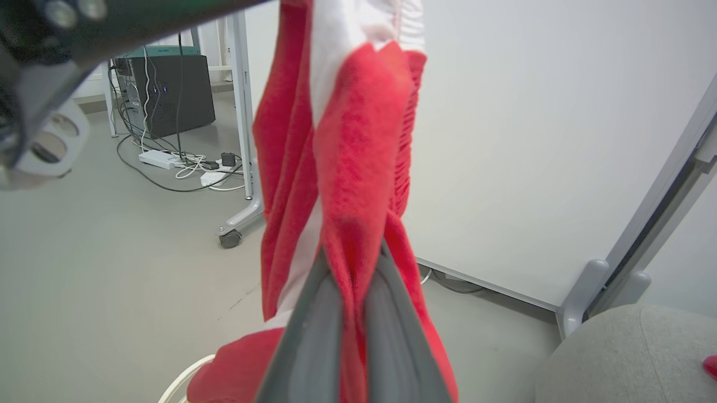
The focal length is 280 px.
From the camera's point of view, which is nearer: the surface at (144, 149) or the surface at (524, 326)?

The surface at (524, 326).

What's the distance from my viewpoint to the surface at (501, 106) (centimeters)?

Approximately 54.2 cm.

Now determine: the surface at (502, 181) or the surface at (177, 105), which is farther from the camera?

The surface at (177, 105).

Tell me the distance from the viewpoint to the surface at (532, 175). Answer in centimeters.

Approximately 56.7 cm.

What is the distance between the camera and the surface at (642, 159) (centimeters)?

Approximately 47.2 cm.

